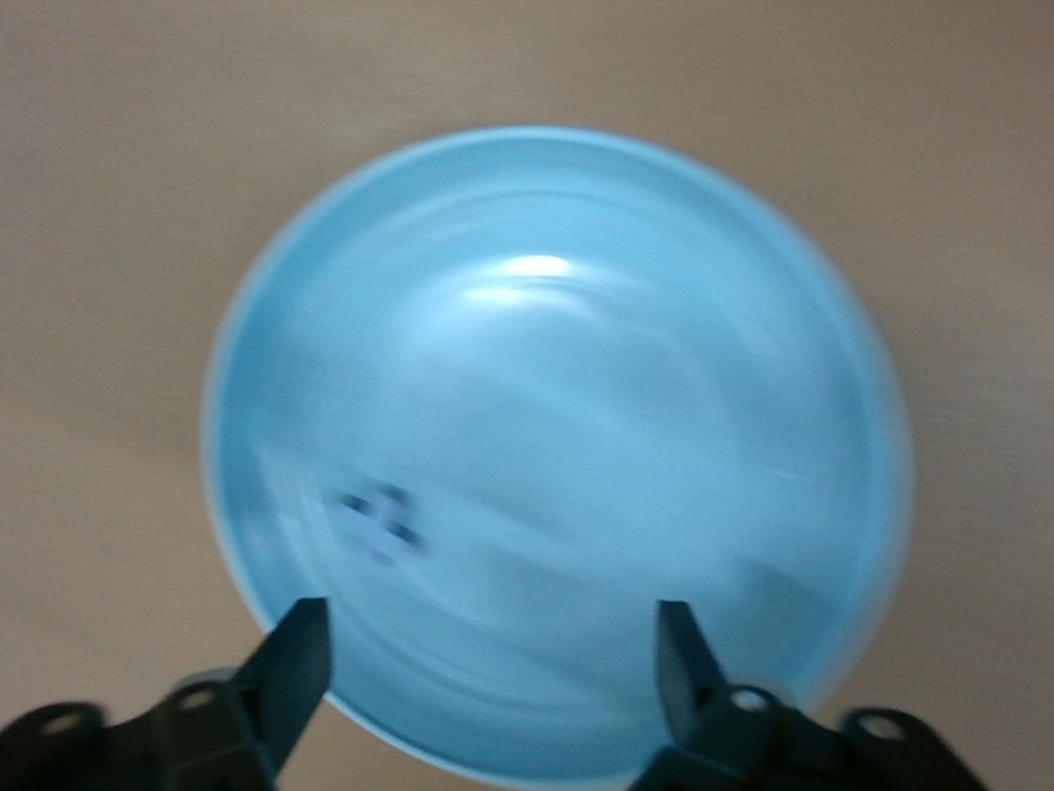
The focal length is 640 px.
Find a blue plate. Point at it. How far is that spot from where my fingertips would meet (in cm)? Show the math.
Where the fingertips would meet: at (492, 644), depth ≈ 16.4 cm
Blue plate: at (544, 386), depth ≈ 19.9 cm
Forward = object depth − fingertip depth = 19.9 − 16.4 = 3.5 cm
Right of the fingertips ≈ 1.4 cm
Down from the fingertips ≈ -6.7 cm
Total distance = √(forward² + right² + down²) = √(3.5² + 1.4² + (-6.7)²) = 7.7 cm
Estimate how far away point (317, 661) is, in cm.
14.5
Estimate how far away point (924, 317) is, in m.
0.181
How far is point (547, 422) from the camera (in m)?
0.201
